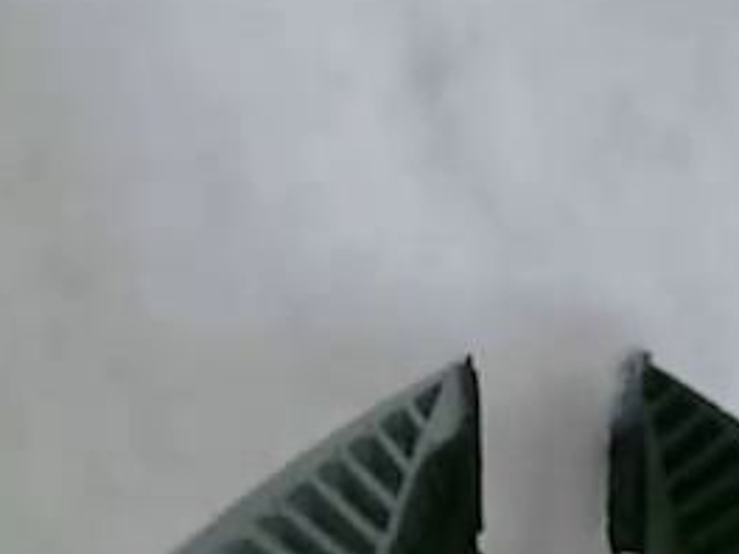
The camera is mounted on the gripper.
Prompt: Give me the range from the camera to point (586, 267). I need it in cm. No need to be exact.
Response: 13 cm.

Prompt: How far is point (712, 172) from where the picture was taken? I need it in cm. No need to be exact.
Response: 13 cm.

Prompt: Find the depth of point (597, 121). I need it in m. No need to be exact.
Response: 0.13 m.

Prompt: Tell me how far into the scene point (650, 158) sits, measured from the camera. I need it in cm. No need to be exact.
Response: 13 cm.

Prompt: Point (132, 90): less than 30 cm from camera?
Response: Yep.

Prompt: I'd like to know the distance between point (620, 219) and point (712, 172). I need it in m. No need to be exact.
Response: 0.01 m.

